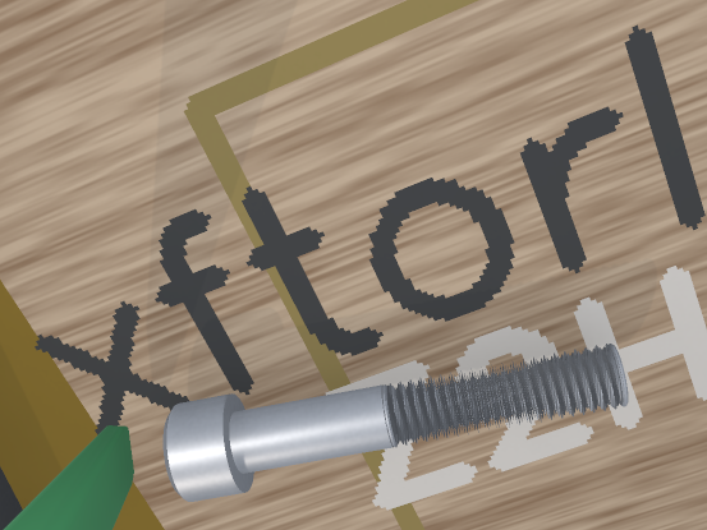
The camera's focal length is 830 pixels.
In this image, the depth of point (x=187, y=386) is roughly 0.14 m.
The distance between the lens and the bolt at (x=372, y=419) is 0.12 m.
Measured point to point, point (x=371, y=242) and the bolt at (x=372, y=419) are 0.03 m apart.
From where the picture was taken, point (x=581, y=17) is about 0.11 m away.
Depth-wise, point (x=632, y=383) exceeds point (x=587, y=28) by 0.02 m.
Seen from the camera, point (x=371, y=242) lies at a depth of 0.13 m.
